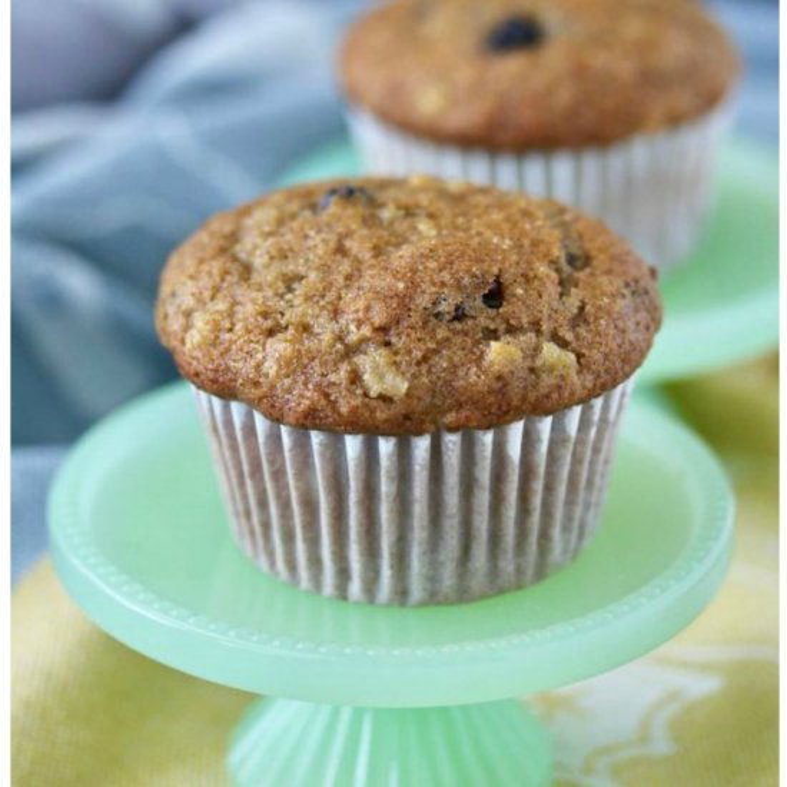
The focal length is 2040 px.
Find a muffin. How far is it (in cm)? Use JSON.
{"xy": [409, 382], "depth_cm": 28.1}
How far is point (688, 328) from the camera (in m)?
0.366
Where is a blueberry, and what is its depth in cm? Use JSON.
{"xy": [515, 33], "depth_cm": 39.1}
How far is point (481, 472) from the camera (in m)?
0.293
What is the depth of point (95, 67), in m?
0.480
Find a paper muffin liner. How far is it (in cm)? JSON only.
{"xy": [414, 501], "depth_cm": 29.4}
